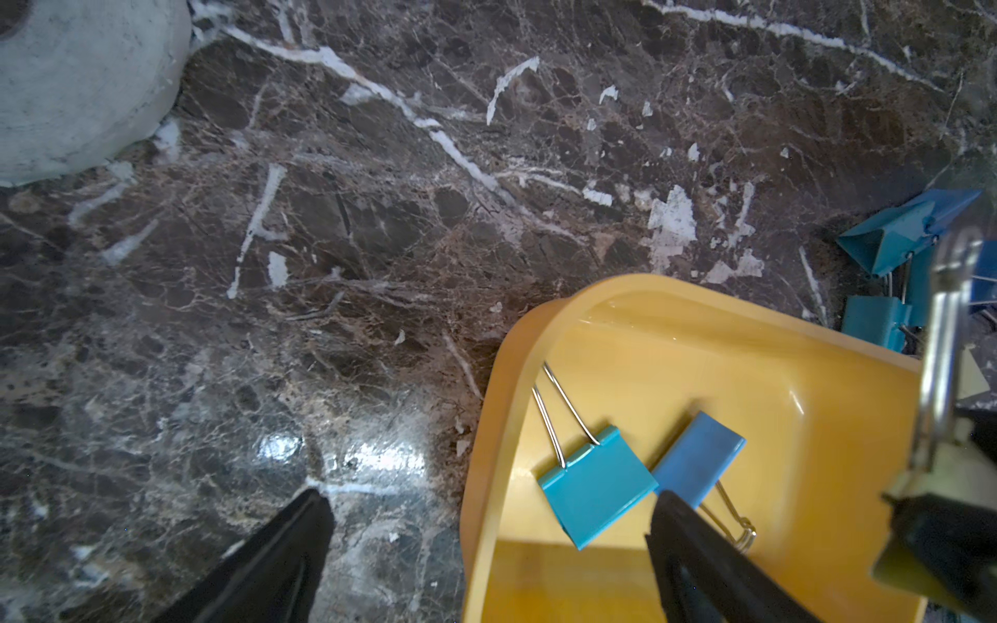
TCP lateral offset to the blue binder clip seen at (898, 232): right 25 cm
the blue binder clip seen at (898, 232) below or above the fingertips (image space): above
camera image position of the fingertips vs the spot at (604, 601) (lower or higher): higher
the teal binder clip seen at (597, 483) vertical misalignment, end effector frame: down 6 cm
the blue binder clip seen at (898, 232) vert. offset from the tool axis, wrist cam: up 3 cm
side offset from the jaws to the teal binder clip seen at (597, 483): right 5 cm
